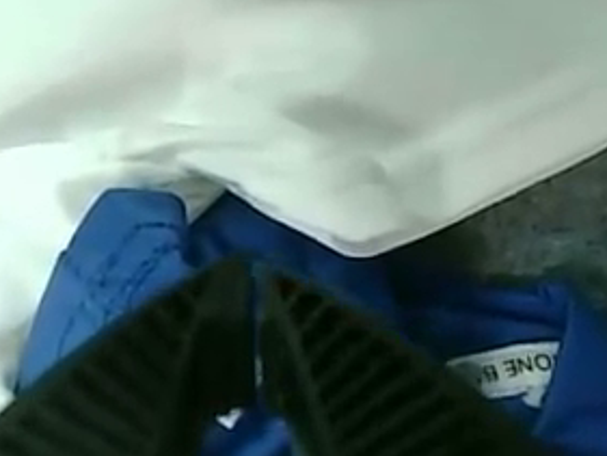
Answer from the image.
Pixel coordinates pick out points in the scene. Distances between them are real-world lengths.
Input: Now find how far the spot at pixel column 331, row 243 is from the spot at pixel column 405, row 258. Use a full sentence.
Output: The spot at pixel column 331, row 243 lies at a distance from the spot at pixel column 405, row 258 of about 4.6 cm.
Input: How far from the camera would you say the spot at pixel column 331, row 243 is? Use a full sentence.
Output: The estimated depth of the spot at pixel column 331, row 243 from the camera is 16.7 cm.
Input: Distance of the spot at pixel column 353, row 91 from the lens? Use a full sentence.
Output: The spot at pixel column 353, row 91 appears at a camera distance of 17.8 cm.
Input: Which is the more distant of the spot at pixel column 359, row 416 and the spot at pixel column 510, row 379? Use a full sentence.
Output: Between the spot at pixel column 359, row 416 and the spot at pixel column 510, row 379, the object deeper in the scene is the spot at pixel column 510, row 379.
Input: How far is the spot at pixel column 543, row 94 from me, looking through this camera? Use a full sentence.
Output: The range from the camera to the spot at pixel column 543, row 94 is 18.4 cm.
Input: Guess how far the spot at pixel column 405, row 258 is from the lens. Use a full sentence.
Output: The distance between the lens and the spot at pixel column 405, row 258 is 21.0 cm.
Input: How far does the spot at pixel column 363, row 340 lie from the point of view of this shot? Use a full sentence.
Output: From the lens, the spot at pixel column 363, row 340 is about 11.5 cm away.
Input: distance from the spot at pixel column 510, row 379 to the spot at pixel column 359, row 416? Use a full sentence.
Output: The direct distance between the spot at pixel column 510, row 379 and the spot at pixel column 359, row 416 works out to 11.4 cm.
